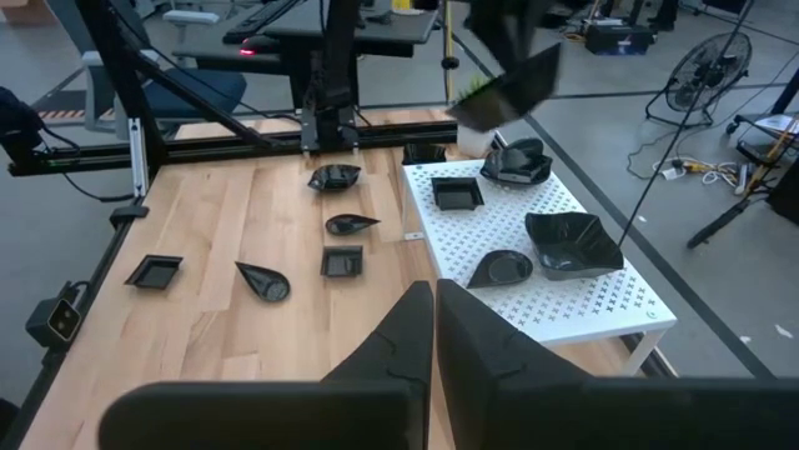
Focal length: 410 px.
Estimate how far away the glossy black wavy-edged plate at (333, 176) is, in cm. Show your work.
Physical size: about 8.7 cm
Opposite edges: (311, 178), (357, 178)
Size in the image = 357 - 311 = 46 px
Depth = focal length * physical size / size in the image = 410 * 8.7 / 46 = 77.5 cm
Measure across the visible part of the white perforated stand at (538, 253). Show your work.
Physical size: about 37.2 cm
Opposite edges: (408, 166), (662, 336)
Size in the image = sqrt((662 - 408)^2 + (336 - 166)^2) = 306 px
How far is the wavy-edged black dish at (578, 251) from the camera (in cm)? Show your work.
Physical size: about 8.3 cm
Opposite edges: (534, 247), (615, 244)
Size in the image = sqrt((615 - 534)^2 + (247 - 244)^2) = 81 px
Depth = focal length * physical size / size in the image = 410 * 8.3 / 81 = 42.0 cm
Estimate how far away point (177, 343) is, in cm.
52.9
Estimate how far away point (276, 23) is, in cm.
115.8
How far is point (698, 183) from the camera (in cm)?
244.9
